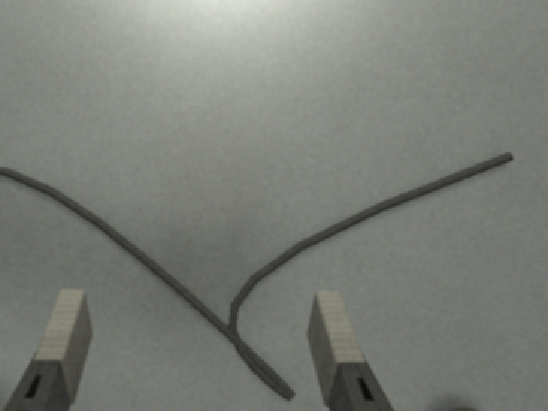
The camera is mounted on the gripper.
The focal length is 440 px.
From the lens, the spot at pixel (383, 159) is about 10in away.
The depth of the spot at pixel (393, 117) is 10in.
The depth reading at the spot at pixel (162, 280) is 9in.
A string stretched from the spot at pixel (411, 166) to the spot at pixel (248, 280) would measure 4in.
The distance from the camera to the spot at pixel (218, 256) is 9in.
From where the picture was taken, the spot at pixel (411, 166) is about 10in away.
